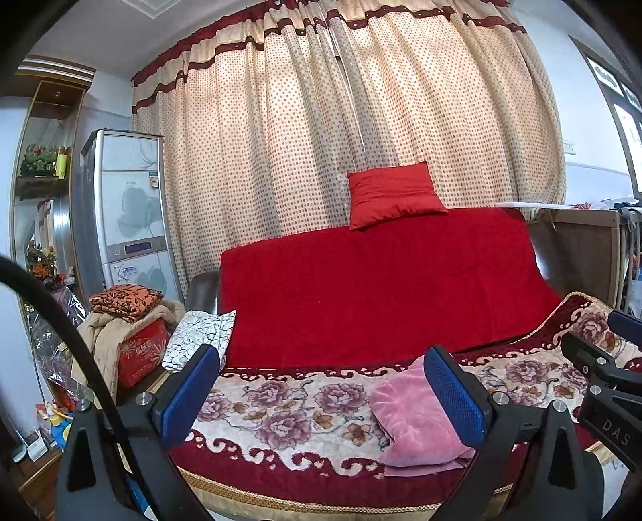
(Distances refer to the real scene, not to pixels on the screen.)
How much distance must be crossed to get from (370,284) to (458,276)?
329 millimetres

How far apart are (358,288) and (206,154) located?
113.3 centimetres

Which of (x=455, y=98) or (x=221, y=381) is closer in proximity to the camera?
(x=221, y=381)

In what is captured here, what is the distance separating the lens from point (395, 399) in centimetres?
42.5

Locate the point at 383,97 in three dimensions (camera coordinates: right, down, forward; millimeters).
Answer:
(344, -972, 1045)

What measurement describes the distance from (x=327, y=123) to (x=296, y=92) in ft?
0.878

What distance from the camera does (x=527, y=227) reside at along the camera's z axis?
779mm

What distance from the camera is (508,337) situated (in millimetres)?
636

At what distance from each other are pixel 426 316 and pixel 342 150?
0.898 metres

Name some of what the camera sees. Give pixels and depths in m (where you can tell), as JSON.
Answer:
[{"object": "black-and-white patterned cloth", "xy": [201, 339]}, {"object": "red box", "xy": [141, 353], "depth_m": 0.708}]

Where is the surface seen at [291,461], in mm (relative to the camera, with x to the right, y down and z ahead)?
(-58, 380, 398)

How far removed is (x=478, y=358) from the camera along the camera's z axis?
606mm

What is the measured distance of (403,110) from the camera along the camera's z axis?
1035mm

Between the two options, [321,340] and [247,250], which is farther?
[247,250]

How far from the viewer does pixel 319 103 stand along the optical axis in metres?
1.062

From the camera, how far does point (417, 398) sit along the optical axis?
1.326 ft

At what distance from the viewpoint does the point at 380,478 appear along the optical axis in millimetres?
323

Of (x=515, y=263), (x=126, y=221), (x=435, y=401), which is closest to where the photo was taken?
(x=435, y=401)
